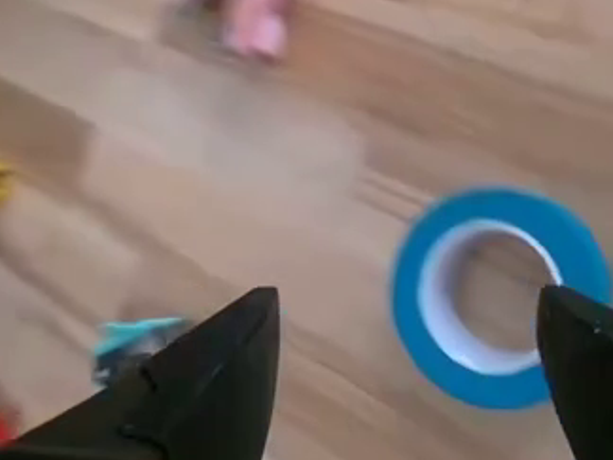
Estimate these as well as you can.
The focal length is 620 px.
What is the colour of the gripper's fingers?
Black
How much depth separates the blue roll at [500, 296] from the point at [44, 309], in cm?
12.2
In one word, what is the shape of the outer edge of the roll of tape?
Circular
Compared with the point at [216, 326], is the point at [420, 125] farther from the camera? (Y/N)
Y
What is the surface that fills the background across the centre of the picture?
It is a surface with a wood-grain appearance.
